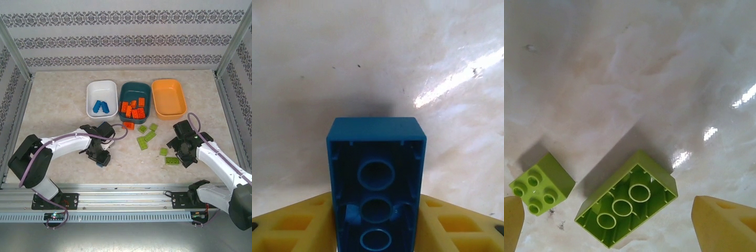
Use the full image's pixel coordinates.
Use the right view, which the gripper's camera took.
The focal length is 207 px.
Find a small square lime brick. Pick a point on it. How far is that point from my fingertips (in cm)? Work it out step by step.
Where the fingertips would meet: at (607, 206), depth ≈ 9.3 cm
Small square lime brick: at (542, 190), depth ≈ 13.9 cm
Ahead = object depth - fingertip depth = 13.9 - 9.3 = 4.6 cm
Right of the fingertips ≈ -4.4 cm
Down from the fingertips ≈ 0.7 cm
Straight-line distance = √(ahead² + right² + down²) = √(4.6² + (-4.4)² + 0.7²) = 6.4 cm
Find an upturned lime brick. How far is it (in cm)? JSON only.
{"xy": [626, 206], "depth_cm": 13.5}
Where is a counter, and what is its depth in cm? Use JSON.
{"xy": [648, 63], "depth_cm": 12.0}
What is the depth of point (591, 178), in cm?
15.2
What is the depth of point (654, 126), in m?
0.131
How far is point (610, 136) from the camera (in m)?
0.139
